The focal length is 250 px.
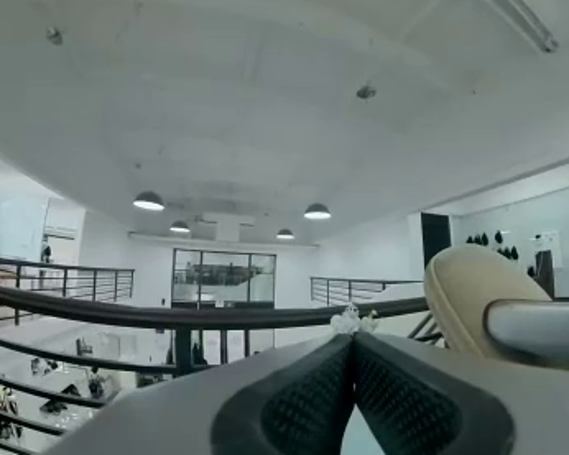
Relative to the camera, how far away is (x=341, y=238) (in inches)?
245.64

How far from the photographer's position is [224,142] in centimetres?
405.2

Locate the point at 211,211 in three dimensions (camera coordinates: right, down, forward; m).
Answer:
(-1.876, -0.404, 6.434)

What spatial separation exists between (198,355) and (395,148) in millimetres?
6806

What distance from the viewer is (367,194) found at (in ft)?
14.672

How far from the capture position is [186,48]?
2.374m

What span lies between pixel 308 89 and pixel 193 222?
486.6cm

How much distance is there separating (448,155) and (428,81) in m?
1.022

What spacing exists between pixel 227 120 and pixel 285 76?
1.210 metres

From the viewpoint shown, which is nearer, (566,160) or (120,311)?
(120,311)

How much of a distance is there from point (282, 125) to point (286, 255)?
437.1cm

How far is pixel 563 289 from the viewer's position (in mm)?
2282

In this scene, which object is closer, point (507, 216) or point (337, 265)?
point (507, 216)

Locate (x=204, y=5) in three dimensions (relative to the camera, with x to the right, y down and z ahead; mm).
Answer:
(-867, -2032, 1847)

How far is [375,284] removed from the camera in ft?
15.657

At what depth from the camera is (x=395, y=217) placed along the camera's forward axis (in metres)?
4.158

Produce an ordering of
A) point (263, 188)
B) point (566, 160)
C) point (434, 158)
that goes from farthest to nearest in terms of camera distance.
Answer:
1. point (263, 188)
2. point (434, 158)
3. point (566, 160)

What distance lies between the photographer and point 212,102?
3.210m

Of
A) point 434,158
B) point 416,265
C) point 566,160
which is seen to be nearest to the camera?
point 566,160

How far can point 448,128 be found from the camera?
268.3 centimetres

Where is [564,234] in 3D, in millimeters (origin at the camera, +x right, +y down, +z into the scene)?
(4179, 217, 2290)

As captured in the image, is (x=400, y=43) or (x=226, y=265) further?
(x=226, y=265)

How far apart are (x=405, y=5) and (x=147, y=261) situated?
761.2 centimetres
